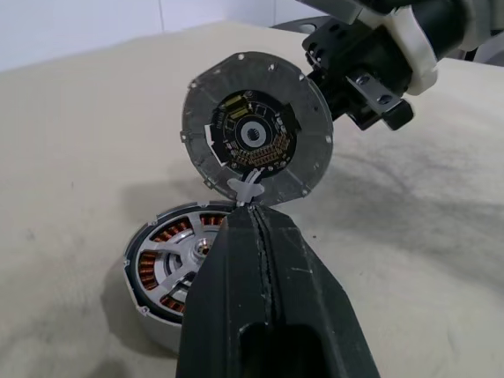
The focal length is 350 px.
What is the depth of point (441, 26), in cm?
17.8
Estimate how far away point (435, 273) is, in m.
0.196
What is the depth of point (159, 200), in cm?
25.5
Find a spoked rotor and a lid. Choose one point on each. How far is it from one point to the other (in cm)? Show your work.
Spoked rotor: at (189, 257), depth ≈ 18.2 cm
Lid: at (256, 137), depth ≈ 18.2 cm
Offset across the image ≈ 7.3 cm
Depth offset = 18.2 - 18.2 = 0.0 cm
Total distance = √(offset across the image² + depth offset²) = √(7.3² + 0.0²) = 7.3 cm
